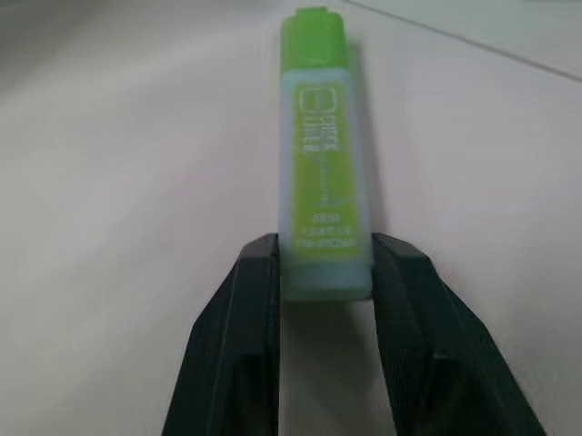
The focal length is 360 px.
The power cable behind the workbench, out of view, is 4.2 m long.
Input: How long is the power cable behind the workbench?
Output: The power cable is 4.2 m long.
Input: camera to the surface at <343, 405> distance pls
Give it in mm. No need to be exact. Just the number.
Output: 80
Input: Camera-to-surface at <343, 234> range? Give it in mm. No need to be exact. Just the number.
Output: 88
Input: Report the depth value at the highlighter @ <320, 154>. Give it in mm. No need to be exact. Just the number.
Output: 99
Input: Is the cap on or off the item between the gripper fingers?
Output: The cap is on.
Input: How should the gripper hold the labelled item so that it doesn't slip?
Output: Close the fingers gently but firmly on the flat sides of its body, keeping it straight between them.
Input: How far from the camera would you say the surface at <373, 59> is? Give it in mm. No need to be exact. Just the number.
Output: 142
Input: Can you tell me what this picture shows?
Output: A flat-sided item with a green cap and a green label, probably a highlighter, is at the tips of two dark gripper fingers over a pale surface.
